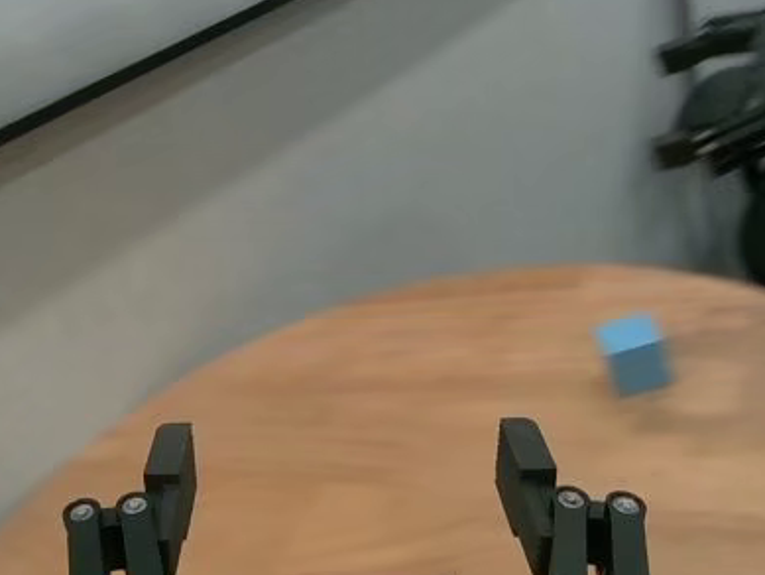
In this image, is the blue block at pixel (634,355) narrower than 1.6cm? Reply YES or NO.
NO
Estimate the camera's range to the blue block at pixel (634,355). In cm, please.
I'd estimate 41.5cm.
